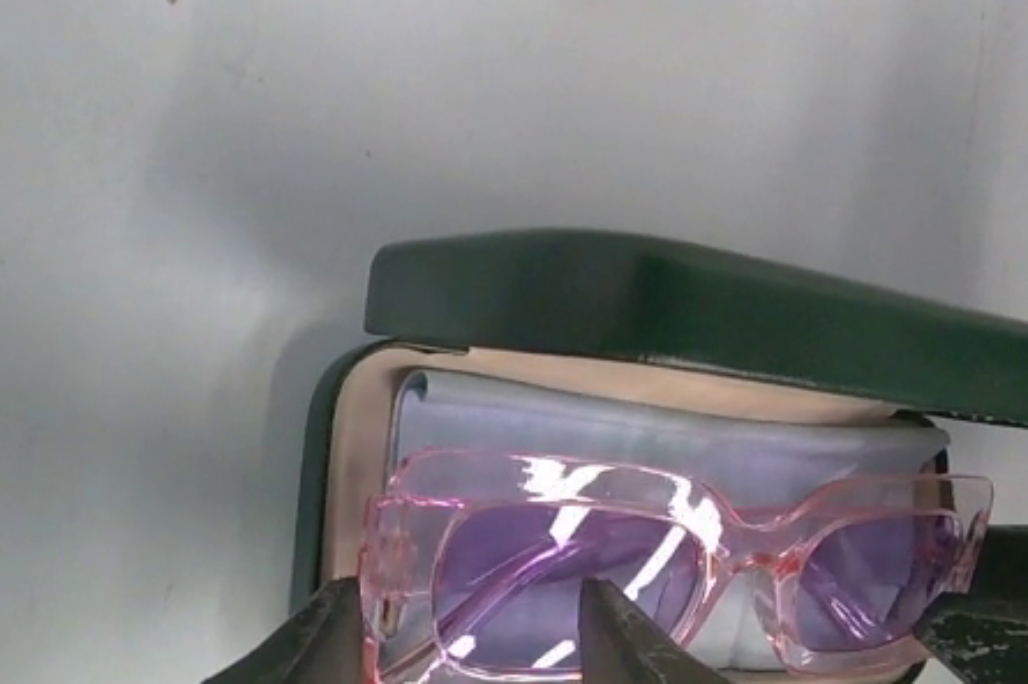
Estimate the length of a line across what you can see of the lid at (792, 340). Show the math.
Real span ~ 1.3 cm
Opposite edges: (787, 383), (802, 268)
Span in pixels = sqrt((802 - 787)**2 + (383 - 268)**2) = 116 px
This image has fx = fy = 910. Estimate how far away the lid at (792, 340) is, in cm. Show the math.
Depth = focal length * real span / span in pixels = 910 * 1.3 / 116 = 10.2 cm
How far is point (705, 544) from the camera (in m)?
0.177
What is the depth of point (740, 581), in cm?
18.6
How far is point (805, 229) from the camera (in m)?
0.217
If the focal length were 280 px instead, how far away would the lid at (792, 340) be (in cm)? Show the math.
Depth = focal length * real span / span in pixels = 280 * 1.3 / 116 = 3.1 cm
